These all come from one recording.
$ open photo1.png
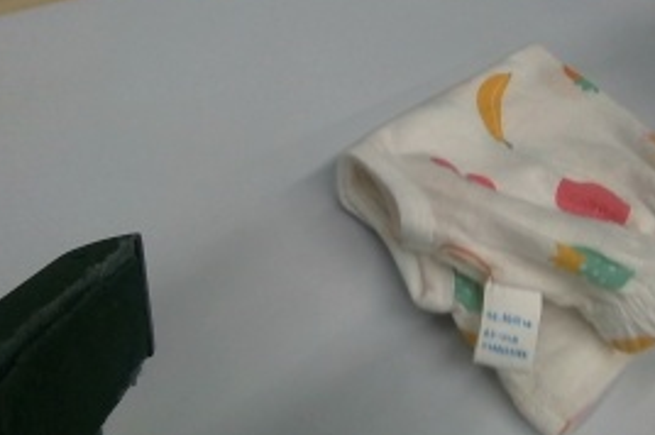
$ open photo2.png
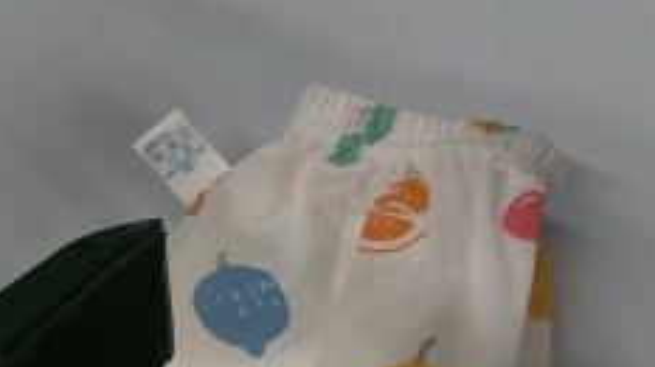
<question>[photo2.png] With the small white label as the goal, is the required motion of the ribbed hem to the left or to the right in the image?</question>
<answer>left</answer>
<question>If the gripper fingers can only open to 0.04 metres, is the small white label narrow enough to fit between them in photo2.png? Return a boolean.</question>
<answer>true</answer>
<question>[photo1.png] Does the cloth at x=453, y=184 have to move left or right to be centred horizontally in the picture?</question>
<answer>left</answer>
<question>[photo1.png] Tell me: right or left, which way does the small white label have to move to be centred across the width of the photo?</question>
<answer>left</answer>
